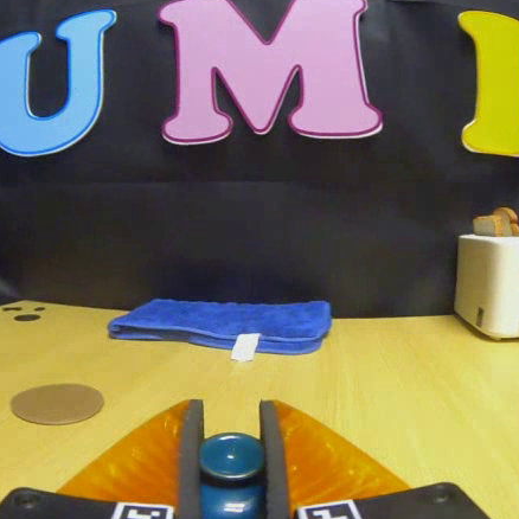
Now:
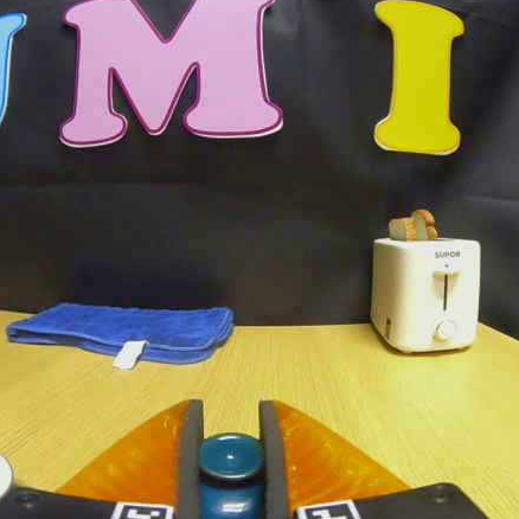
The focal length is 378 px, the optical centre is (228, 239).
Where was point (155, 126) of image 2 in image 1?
[261, 125]
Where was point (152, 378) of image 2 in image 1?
[273, 369]
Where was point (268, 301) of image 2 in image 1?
[361, 294]
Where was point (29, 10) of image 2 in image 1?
[117, 6]
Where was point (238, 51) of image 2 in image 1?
[338, 55]
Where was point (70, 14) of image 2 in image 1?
[165, 13]
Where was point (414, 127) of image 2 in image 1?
[496, 130]
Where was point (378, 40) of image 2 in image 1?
[461, 48]
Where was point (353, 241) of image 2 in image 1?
[440, 237]
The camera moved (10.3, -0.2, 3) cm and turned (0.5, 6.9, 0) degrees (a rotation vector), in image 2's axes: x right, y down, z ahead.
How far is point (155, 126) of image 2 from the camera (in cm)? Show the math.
Same point in image 1: (261, 125)
Lens distortion: too large to triangulate
Depth ≈ 61.1 cm
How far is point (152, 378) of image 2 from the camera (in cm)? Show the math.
Same point in image 1: (273, 369)
Lens distortion: too large to triangulate
Depth ≈ 44.8 cm
